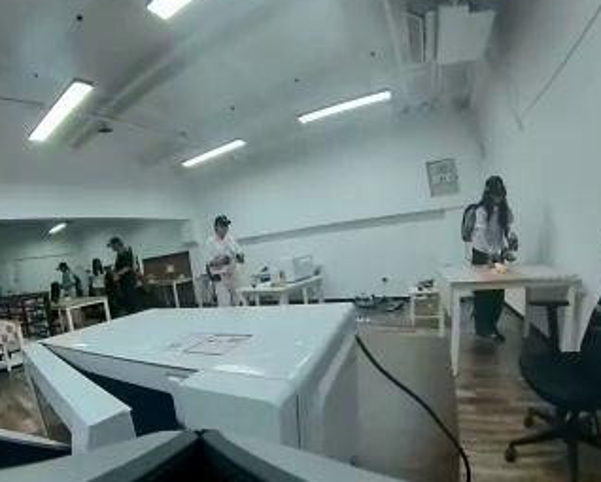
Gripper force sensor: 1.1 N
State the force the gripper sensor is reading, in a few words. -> 1.1 N
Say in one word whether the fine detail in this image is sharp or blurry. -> Blurry
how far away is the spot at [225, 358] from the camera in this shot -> 0.22 m
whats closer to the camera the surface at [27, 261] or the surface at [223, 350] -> the surface at [223, 350]
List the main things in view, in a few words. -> People, tables, office chair, white box-like object, black cable, ceiling lights
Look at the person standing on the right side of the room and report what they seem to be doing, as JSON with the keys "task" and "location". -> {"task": "handling a small item", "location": "at a table"}
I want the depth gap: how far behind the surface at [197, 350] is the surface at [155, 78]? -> 2.79 m
